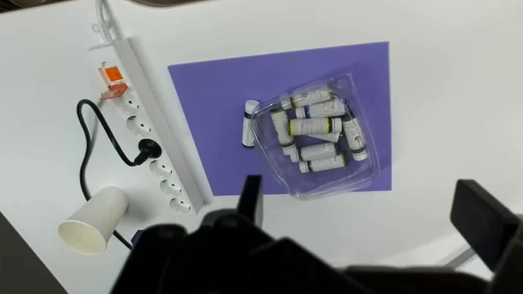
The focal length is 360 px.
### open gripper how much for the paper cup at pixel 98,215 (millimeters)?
77 mm.

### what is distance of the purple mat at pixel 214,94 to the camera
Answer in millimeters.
563 mm.

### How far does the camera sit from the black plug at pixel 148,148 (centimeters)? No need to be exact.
59 cm.

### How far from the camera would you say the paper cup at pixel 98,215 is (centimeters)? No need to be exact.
65 cm.

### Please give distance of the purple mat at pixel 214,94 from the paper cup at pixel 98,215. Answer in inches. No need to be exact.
13 in.

